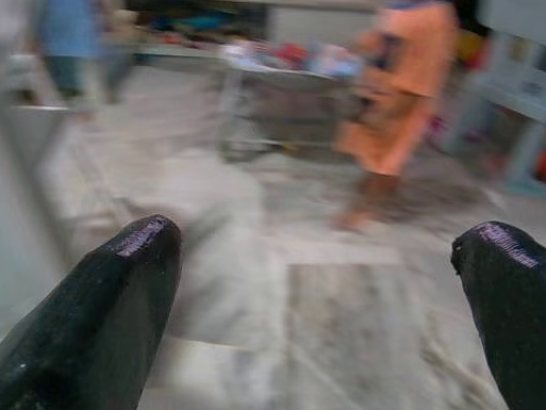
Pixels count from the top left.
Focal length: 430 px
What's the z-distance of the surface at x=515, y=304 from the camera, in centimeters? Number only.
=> 8
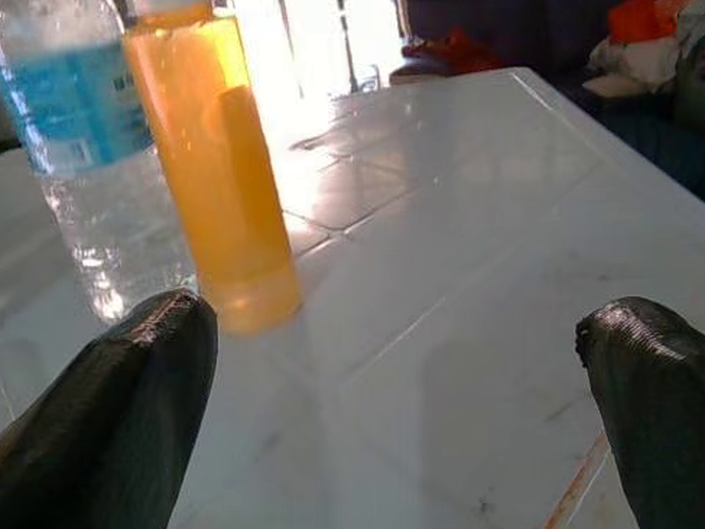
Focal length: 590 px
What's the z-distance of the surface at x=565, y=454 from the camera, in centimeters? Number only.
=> 20
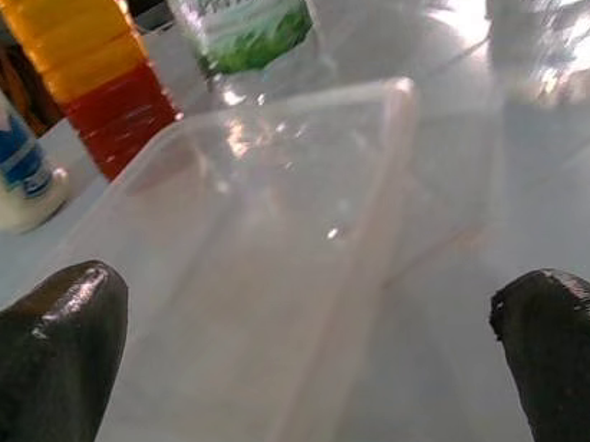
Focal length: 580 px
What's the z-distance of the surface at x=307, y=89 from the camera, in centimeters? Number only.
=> 28
